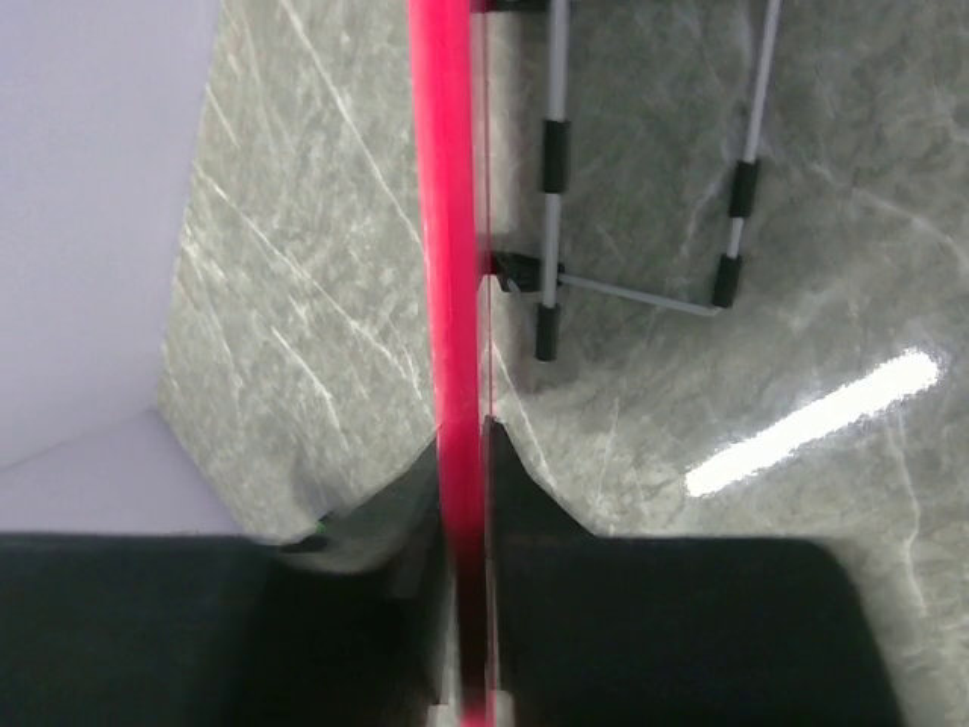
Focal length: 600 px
pixel of the red strip: (448, 227)
